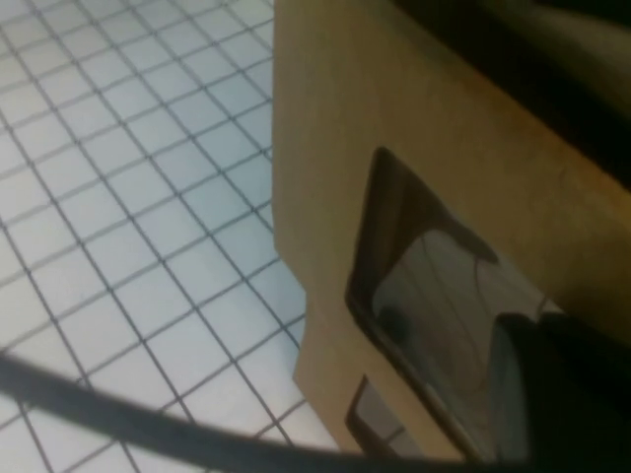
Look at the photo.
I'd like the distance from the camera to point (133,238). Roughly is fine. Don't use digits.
forty-five centimetres
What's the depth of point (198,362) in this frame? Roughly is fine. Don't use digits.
thirty-nine centimetres
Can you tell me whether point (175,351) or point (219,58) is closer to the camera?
point (175,351)
